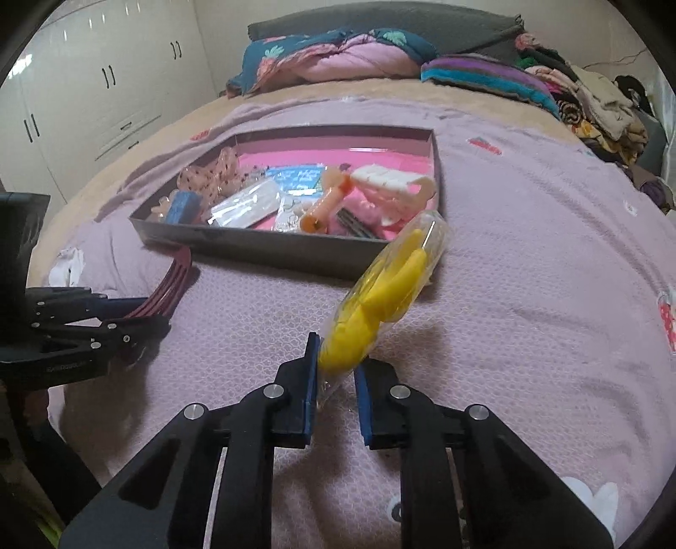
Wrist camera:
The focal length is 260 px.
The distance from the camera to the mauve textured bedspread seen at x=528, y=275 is 5.9 inches.
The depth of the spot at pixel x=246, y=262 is 7.6 inches.
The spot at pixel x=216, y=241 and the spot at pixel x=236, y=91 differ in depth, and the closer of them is the spot at pixel x=216, y=241.
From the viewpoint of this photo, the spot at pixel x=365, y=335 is 3.4 inches away.
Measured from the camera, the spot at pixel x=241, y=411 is 2.6 inches away.
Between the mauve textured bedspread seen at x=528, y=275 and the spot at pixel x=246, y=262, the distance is 8.4 inches.
